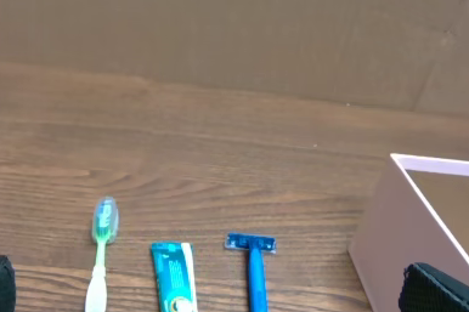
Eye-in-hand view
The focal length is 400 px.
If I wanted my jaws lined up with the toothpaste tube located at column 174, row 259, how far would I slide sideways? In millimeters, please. left by 28 millimetres
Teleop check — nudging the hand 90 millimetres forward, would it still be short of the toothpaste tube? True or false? true
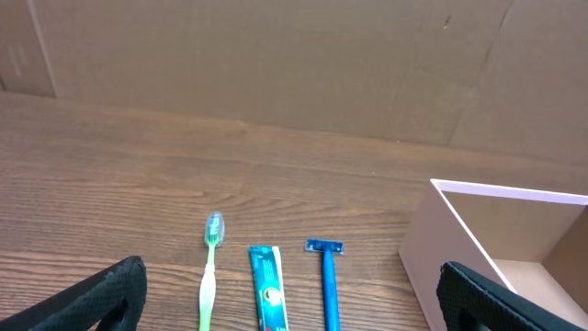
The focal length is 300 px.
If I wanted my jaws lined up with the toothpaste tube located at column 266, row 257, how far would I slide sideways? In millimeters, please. left by 28 millimetres
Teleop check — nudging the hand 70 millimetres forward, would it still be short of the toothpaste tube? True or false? true
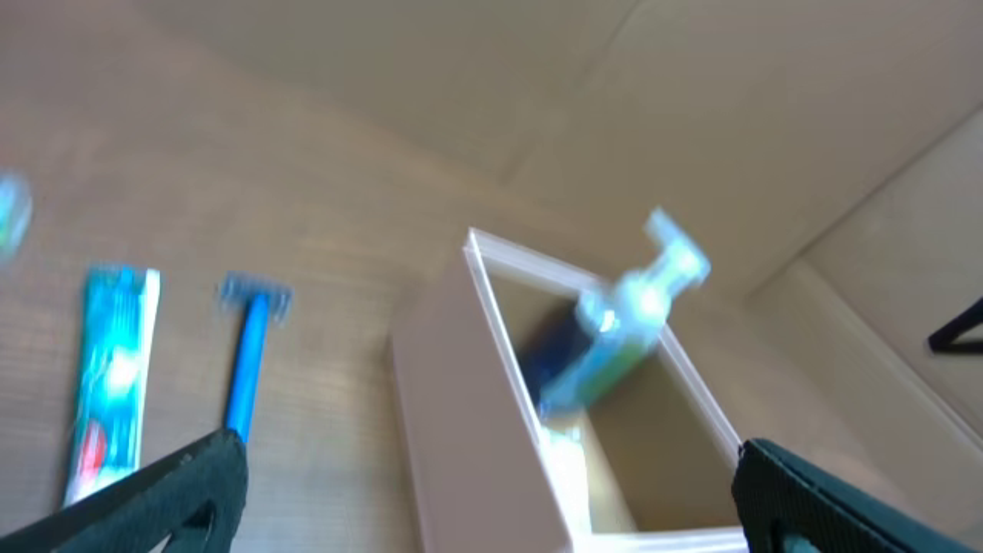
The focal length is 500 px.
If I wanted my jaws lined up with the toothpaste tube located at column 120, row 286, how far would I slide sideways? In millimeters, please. left by 190 millimetres
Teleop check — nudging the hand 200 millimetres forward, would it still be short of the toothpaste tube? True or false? false
